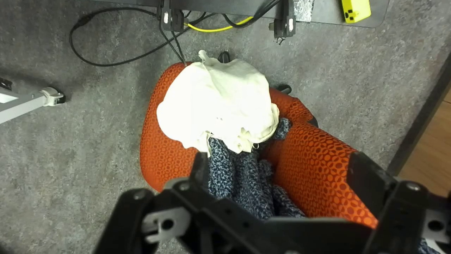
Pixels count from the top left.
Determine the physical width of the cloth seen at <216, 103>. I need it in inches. Around 13.6 in.
